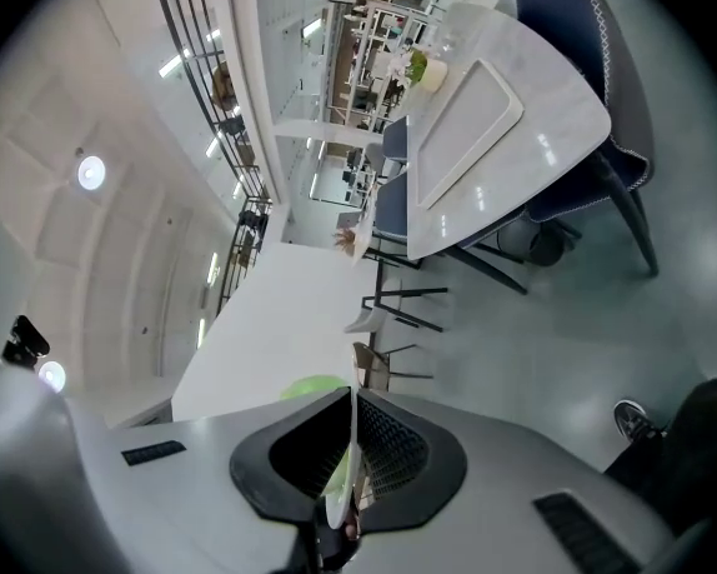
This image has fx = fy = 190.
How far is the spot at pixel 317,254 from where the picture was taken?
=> About 3183 millimeters
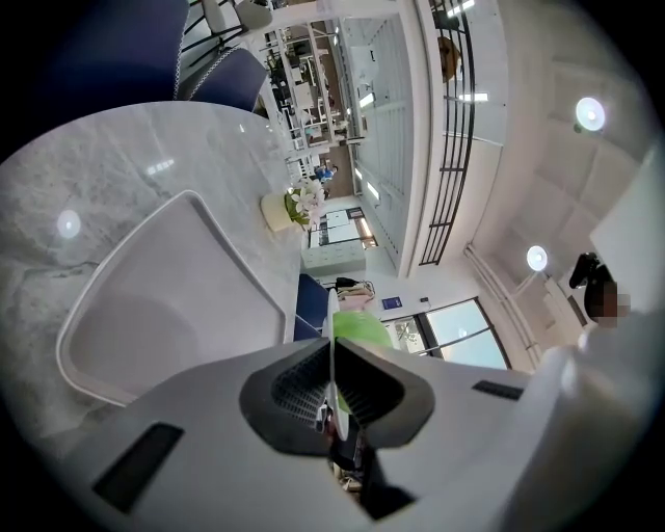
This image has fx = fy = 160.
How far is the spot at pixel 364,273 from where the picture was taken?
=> About 4178 millimeters
